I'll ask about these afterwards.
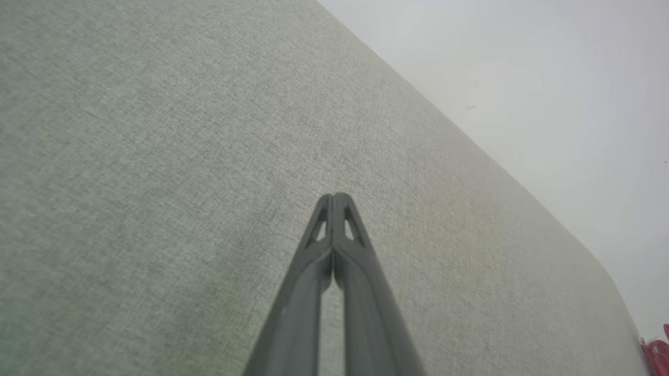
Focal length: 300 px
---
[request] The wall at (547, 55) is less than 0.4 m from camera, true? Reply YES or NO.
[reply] NO
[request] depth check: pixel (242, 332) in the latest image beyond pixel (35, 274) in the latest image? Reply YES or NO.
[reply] YES
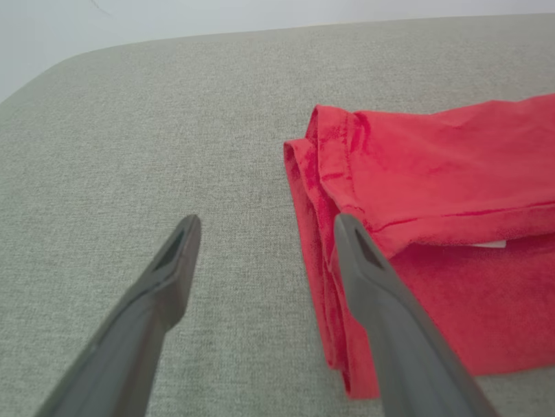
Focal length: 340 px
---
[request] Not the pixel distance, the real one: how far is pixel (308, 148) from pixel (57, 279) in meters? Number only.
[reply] 0.154
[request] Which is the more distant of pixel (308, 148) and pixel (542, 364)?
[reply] pixel (308, 148)
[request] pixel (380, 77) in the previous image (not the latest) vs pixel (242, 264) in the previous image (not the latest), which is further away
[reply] pixel (380, 77) in the previous image (not the latest)
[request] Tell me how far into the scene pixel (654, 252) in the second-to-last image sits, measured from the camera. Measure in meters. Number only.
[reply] 0.739
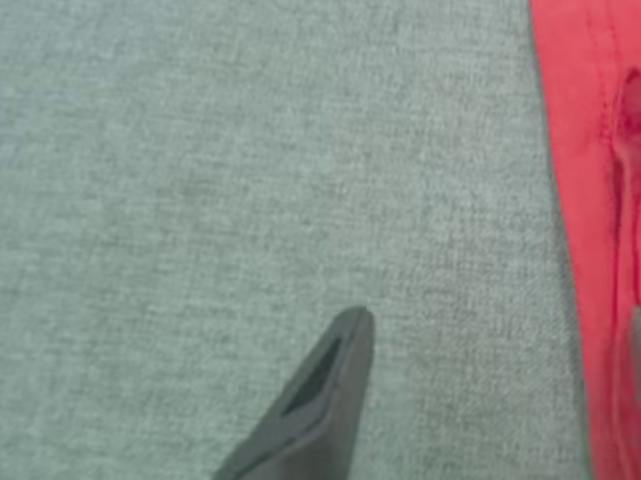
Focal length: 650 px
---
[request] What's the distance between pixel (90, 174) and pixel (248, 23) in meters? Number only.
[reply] 0.050
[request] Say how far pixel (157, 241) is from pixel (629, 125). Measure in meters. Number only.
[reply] 0.095
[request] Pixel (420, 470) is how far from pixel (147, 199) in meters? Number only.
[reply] 0.075
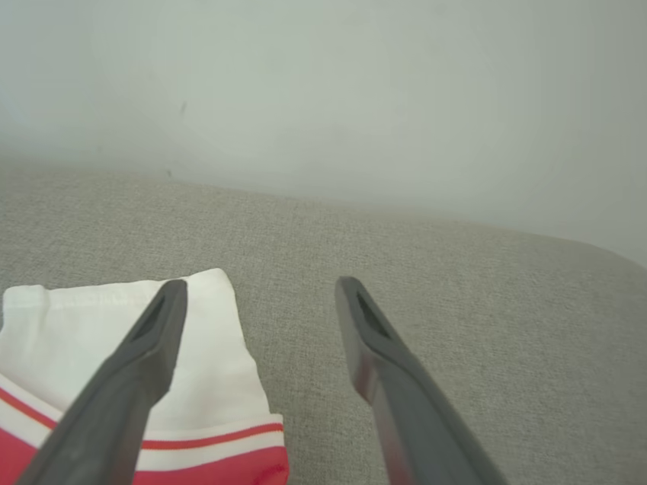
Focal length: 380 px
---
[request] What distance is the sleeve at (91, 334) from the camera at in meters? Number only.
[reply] 0.178
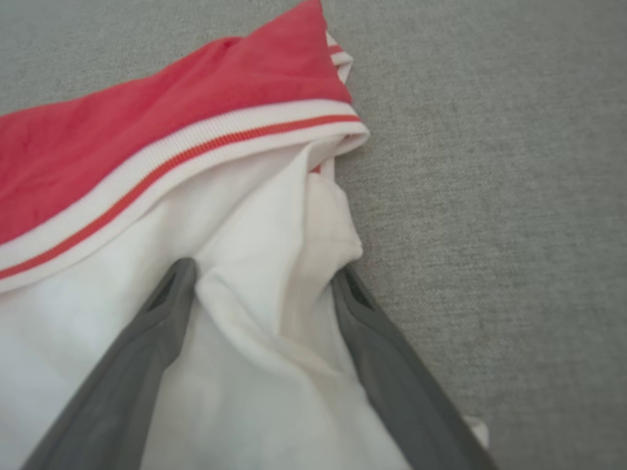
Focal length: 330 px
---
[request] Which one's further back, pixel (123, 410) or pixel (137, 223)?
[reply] pixel (137, 223)
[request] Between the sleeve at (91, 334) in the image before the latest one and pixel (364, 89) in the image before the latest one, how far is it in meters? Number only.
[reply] 0.347
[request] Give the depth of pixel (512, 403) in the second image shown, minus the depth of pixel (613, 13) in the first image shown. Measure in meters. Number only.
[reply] -0.337
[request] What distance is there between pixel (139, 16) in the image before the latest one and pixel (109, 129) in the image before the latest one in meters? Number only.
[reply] 0.141
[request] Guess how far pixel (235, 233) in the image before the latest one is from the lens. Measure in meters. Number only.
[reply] 0.272
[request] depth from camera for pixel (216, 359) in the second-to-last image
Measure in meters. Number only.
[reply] 0.182
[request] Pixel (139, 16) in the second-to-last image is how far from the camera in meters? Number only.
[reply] 0.372
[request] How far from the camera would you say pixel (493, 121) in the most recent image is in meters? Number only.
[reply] 0.121
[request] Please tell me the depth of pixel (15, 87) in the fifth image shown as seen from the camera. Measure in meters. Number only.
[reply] 0.158
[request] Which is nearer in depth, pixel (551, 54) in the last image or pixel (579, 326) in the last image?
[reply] pixel (579, 326) in the last image
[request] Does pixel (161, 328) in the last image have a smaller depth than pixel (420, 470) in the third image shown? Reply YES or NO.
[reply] YES
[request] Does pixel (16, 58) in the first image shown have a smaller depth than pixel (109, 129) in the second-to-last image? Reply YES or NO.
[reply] YES
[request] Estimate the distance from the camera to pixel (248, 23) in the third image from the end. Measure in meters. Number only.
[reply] 0.161
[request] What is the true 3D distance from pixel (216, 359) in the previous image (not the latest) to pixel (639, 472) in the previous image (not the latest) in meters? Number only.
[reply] 0.217
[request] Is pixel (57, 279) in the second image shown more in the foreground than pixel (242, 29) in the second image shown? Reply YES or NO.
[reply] YES
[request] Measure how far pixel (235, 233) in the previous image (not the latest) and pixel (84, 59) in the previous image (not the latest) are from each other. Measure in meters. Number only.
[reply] 0.307
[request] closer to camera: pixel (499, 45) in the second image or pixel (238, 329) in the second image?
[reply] pixel (238, 329) in the second image
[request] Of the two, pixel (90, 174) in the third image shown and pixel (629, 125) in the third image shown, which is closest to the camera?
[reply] pixel (629, 125) in the third image shown
